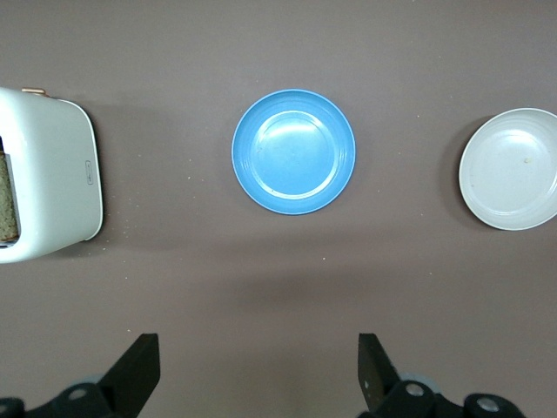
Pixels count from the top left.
Q: how far are the fingertips from the blue plate at column 292, row 143, in metres? 0.431 m
How far must you still advance to be level with the bread slice at column 9, row 222, in metres? 0.258 m
Relative to the gripper, how far over to the left or right is the bread slice at column 9, row 222, in metres? Left: 0.332 m
